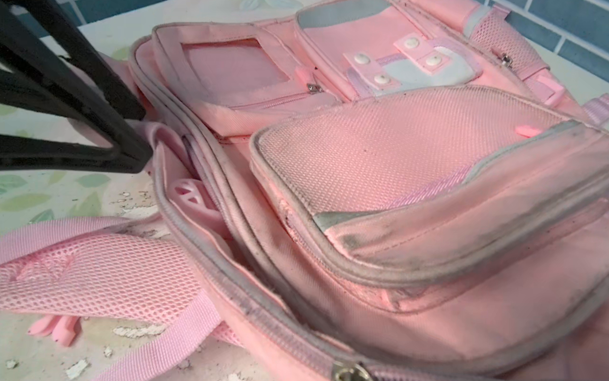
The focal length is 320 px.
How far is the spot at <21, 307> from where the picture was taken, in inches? 7 in.
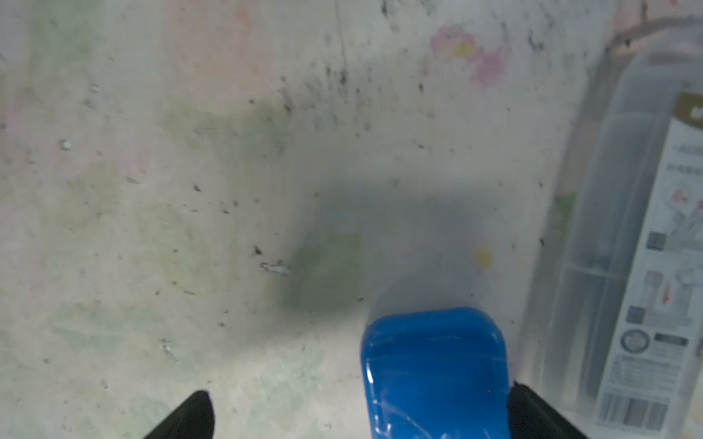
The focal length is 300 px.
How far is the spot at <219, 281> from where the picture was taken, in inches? 5 in.
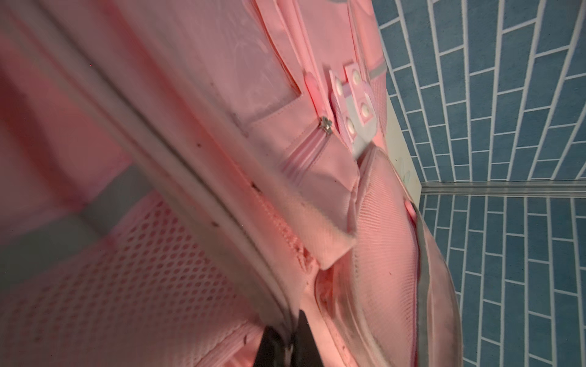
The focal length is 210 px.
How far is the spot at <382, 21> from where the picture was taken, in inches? 15 in.
